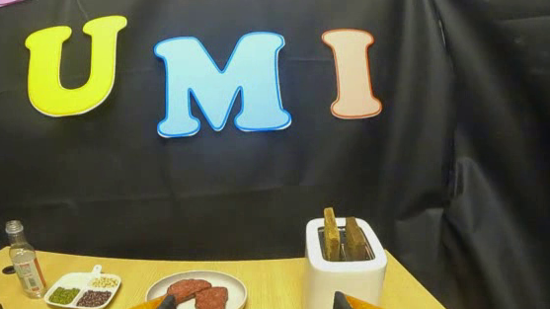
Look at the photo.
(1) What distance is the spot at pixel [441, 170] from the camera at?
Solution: ~36.6 inches.
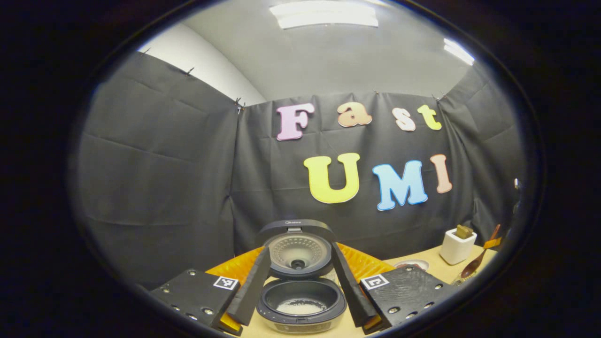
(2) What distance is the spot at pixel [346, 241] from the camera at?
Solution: ~31.5 inches.
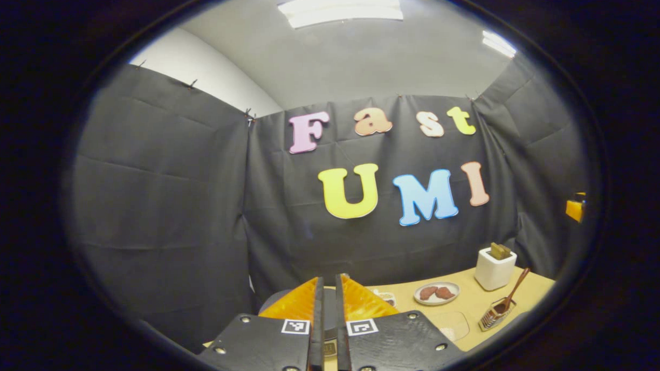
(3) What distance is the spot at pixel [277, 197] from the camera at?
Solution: ~44.1 inches.
